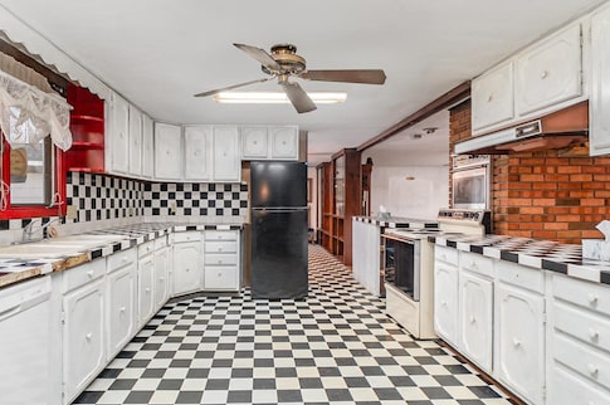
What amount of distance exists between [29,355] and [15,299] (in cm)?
29

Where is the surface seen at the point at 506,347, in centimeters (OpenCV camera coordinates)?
(118, 86, 252)

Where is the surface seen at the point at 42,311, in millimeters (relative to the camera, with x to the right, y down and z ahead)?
(-1220, 504, 1814)

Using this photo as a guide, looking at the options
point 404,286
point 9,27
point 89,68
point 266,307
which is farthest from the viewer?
point 266,307

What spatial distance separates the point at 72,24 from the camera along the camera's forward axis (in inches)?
87.6

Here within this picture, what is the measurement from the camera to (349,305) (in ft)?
15.3

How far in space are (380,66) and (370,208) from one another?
24.8ft

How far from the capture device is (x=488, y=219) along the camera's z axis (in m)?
3.65

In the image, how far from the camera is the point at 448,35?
2542mm

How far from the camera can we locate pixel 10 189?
262 cm

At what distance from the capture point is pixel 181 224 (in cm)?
514

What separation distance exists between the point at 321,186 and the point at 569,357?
895 cm

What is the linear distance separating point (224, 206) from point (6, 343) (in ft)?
13.4

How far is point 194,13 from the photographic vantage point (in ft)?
6.99

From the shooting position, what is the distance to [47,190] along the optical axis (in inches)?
120

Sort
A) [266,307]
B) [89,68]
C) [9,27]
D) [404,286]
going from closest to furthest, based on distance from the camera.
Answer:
[9,27]
[89,68]
[404,286]
[266,307]

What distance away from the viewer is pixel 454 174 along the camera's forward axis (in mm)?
4252

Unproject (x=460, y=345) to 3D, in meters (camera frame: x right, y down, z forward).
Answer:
(1.12, 1.03, 3.05)

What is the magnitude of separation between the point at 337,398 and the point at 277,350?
0.85 metres

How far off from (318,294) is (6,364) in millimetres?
3877

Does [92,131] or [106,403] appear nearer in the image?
[106,403]

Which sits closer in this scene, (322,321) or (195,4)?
(195,4)

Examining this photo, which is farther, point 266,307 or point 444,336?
point 266,307
